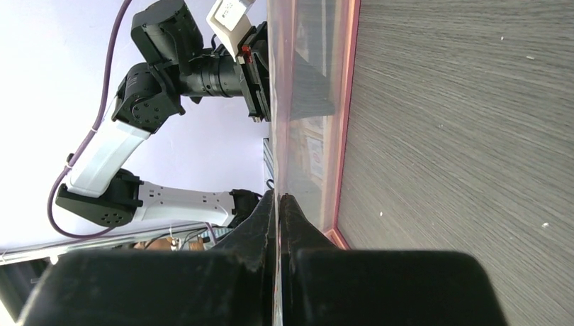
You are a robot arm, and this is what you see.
| depth at the surface at x=314, y=167 | 42.2 centimeters |
| larger camera distance the surface at x=264, y=246 or the surface at x=505, y=69 | The surface at x=505, y=69 |
| the surface at x=570, y=278 observed depth | 15.7 centimeters |
| the surface at x=162, y=239 range from camera | 98.9 centimeters |
